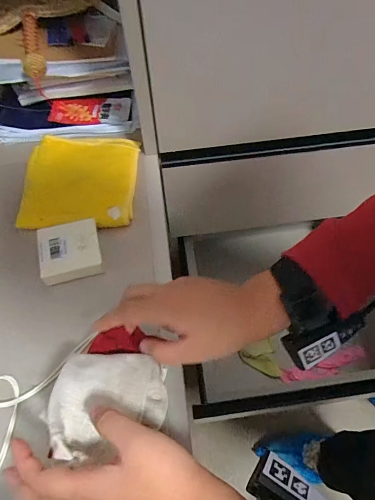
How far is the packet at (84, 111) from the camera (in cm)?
54.6
